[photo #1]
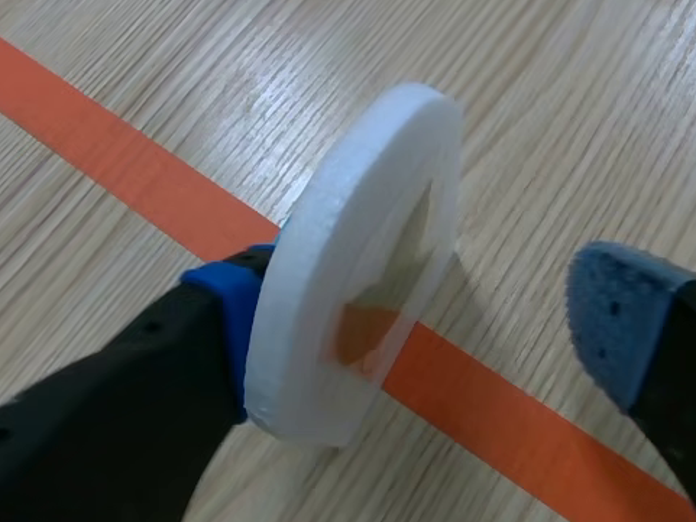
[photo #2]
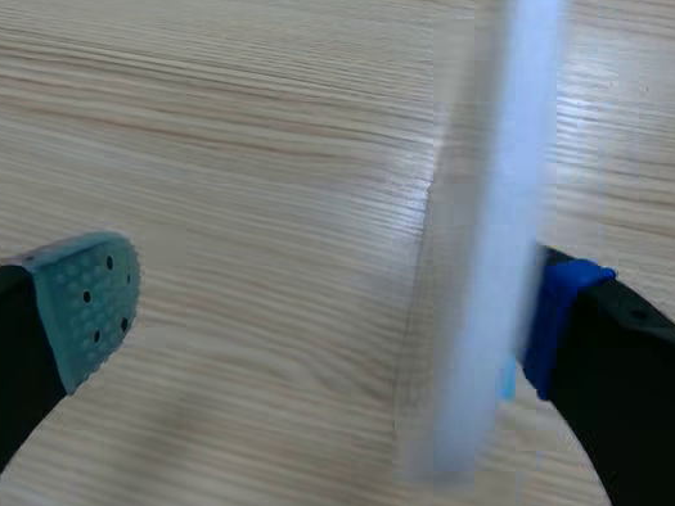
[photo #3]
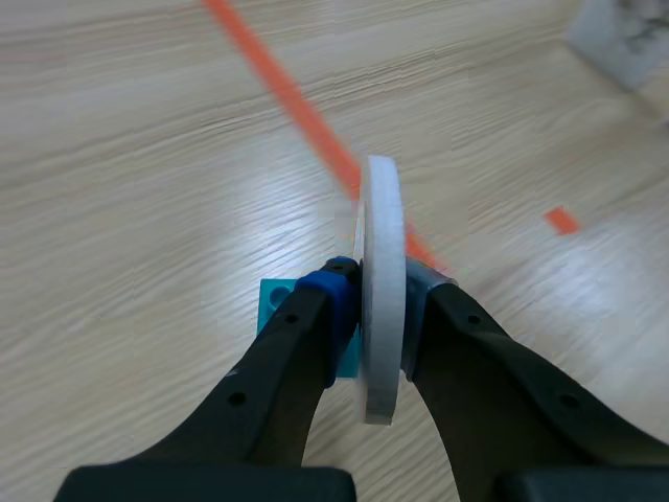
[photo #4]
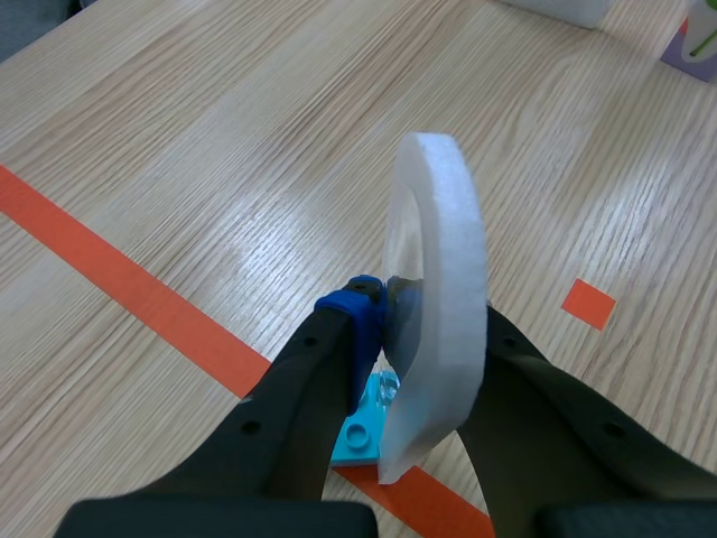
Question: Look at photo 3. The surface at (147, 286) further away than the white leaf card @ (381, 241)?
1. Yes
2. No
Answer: 1

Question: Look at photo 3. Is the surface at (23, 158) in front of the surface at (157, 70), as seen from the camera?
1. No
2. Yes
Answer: 2

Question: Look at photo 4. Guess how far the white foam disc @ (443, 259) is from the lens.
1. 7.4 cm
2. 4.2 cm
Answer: 1

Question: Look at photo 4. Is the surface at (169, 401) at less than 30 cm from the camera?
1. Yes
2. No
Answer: 1

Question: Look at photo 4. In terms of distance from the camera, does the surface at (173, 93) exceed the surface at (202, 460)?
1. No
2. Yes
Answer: 2

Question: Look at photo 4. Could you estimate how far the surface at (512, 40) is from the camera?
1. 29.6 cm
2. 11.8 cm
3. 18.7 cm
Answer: 1

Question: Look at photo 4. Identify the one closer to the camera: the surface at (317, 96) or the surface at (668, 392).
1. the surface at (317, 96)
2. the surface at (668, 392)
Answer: 2

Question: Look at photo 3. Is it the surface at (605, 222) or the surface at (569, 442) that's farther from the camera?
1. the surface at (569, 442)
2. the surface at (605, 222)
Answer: 2

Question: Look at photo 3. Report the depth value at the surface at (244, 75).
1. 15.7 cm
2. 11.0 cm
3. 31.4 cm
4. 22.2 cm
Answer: 3

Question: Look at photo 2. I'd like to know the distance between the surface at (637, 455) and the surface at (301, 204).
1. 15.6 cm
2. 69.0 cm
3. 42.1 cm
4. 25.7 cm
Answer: 1

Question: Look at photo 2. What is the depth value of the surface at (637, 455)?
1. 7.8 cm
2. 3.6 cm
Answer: 1

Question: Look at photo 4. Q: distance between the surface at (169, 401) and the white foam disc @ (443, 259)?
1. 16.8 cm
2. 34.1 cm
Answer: 1

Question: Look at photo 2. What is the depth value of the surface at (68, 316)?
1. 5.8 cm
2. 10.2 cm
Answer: 2

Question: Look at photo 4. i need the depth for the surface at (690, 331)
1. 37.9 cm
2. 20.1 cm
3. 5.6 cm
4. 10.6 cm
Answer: 2

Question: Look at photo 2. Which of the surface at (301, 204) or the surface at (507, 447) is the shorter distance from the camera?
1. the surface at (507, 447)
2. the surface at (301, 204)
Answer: 1

